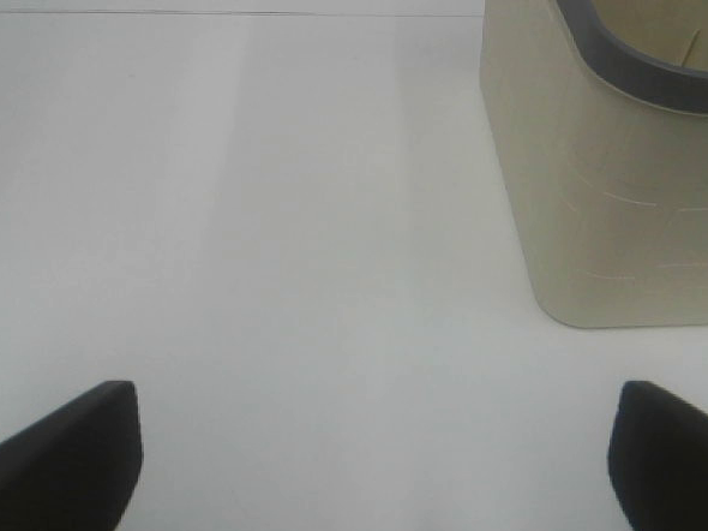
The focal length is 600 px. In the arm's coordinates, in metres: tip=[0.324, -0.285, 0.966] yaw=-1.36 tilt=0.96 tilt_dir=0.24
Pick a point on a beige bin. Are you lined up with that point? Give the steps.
Beige bin: at (616, 216)
Where the gripper would land, going straight down: below the image
Gap right in the image ~ 0.126 m
Gap up in the image ~ 0.159 m
Image right, in the arm's axes = (cos(yaw), sin(yaw)) = (cos(-1.36), sin(-1.36)) = (0.209, -0.978)
Image up, in the arm's axes = (-sin(yaw), cos(yaw)) = (0.978, 0.209)
Move = gap right * image right + gap up * image up = 0.126 * (0.209, -0.978) + 0.159 * (0.978, 0.209) = (0.182, -0.090) m
New position = tip + move = (0.324, -0.285) + (0.182, -0.090) = (0.506, -0.375) m
Length of the move = sqrt(0.182**2 + (-0.090)**2) = 0.203 m
Lined up (within 0.02 m)? 0.203 >= 0.02, so no
